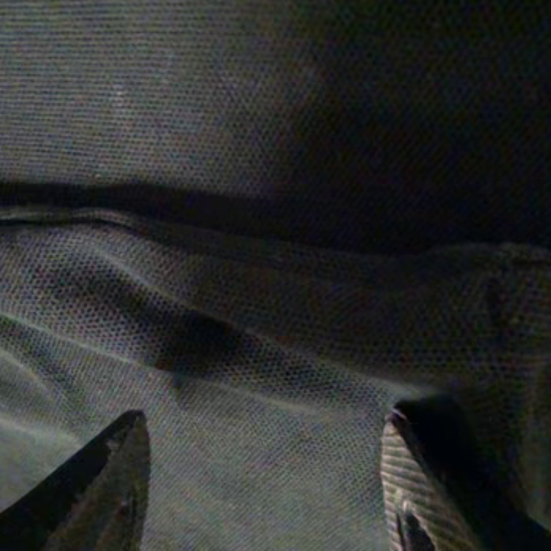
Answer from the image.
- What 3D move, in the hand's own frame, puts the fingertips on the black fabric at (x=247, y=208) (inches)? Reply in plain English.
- Roughly 0.1 in to the left, 1.7 in up and 0.4 in forward.
